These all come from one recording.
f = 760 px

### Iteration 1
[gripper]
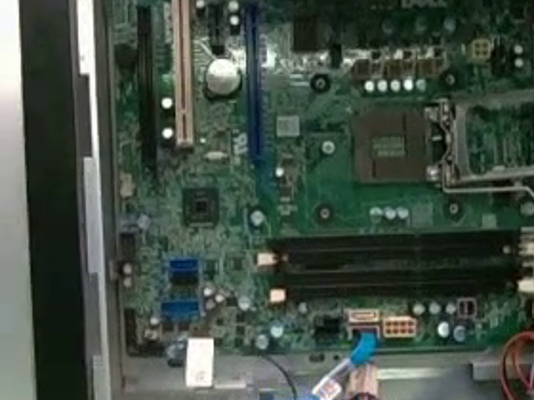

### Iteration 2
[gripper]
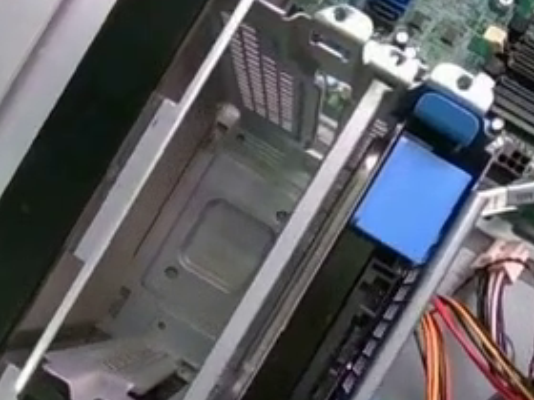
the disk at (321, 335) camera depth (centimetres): 19
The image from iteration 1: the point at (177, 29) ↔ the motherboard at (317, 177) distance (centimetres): 11
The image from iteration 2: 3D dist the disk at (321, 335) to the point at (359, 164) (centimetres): 5
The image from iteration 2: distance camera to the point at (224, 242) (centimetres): 35
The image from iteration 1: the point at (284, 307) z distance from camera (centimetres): 44
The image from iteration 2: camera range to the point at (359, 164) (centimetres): 20
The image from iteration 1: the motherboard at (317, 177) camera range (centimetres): 44
